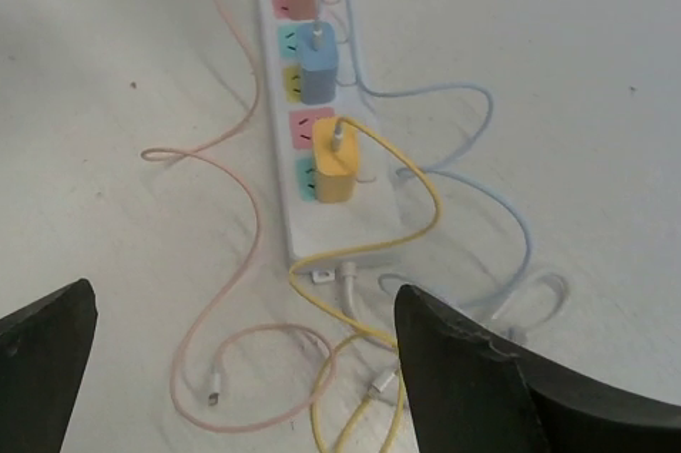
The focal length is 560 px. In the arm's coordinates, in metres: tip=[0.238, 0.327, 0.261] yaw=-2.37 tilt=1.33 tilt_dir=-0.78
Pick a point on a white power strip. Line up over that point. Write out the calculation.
White power strip: pixel (366, 220)
Where the gripper would land: (285, 418)
Offset right in the picture: about 0.058 m
Offset up in the picture: about 0.127 m
Picture right, in the arm's axes = (cos(yaw), sin(yaw)) = (cos(-2.37), sin(-2.37)) = (-0.717, -0.697)
Picture up, in the arm's axes = (-sin(yaw), cos(yaw)) = (0.697, -0.717)
Move = offset right * picture right + offset up * picture up = 0.058 * (-0.717, -0.697) + 0.127 * (0.697, -0.717) = (0.047, -0.131) m
Target = tip + move = (0.238, 0.327) + (0.047, -0.131) = (0.285, 0.196) m
Distance to move = sqrt(0.047^2 + (-0.131)^2) = 0.139 m
Lined up already (within 0.02 m)? 0.139 >= 0.02, so no
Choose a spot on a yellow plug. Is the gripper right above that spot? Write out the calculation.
Yellow plug: pixel (334, 146)
Where the gripper would land: (285, 418)
Offset right in the picture: about 0.035 m
Offset up in the picture: about 0.160 m
Picture right, in the arm's axes = (cos(yaw), sin(yaw)) = (cos(-2.37), sin(-2.37)) = (-0.717, -0.697)
Picture up, in the arm's axes = (-sin(yaw), cos(yaw)) = (0.697, -0.717)
Move = offset right * picture right + offset up * picture up = 0.035 * (-0.717, -0.697) + 0.160 * (0.697, -0.717) = (0.086, -0.139) m
Target = tip + move = (0.238, 0.327) + (0.086, -0.139) = (0.324, 0.188) m
Distance to move = sqrt(0.086^2 + (-0.139)^2) = 0.163 m
Lined up (within 0.02 m)? 0.163 >= 0.02, so no
